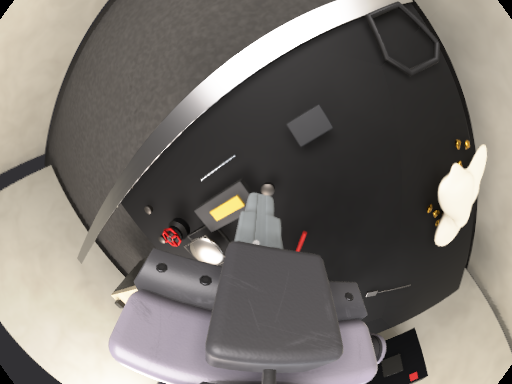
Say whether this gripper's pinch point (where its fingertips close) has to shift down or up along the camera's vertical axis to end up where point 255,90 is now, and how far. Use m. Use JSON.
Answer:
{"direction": "up", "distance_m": 0.294}

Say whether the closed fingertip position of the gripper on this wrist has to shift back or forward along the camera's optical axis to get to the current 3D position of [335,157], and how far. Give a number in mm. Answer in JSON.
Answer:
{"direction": "forward", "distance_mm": 341}

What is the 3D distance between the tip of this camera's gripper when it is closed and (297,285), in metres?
0.115

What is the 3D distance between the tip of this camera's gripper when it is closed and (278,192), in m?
0.422

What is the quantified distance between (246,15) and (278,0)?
25.1cm

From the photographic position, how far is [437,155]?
0.412m

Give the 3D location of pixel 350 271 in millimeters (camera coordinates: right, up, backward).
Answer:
(393, -331, -657)

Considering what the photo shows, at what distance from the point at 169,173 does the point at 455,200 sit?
0.978 meters

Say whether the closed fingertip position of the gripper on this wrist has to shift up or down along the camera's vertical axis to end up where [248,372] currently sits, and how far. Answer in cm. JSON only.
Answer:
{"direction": "down", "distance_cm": 3.7}

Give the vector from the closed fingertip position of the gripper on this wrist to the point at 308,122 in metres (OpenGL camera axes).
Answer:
(0.126, 0.183, -0.263)

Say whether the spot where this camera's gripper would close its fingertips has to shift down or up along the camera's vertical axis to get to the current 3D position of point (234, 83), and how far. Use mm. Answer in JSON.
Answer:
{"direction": "up", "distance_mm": 312}

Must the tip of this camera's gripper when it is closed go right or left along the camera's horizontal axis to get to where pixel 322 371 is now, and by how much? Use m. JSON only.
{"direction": "right", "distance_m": 0.019}

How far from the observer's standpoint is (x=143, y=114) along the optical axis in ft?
4.127

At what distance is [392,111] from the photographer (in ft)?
1.333

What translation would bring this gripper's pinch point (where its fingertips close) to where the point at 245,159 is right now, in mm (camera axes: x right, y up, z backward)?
(-33, 111, -392)

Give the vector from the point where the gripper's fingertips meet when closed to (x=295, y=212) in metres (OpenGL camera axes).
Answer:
(0.126, -0.053, -0.433)

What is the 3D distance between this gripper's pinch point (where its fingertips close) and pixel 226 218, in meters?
0.466

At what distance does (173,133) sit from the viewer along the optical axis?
538 millimetres

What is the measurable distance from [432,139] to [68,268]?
360.2 centimetres

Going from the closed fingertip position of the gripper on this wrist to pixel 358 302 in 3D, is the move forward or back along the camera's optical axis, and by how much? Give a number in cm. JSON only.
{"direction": "back", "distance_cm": 9.5}
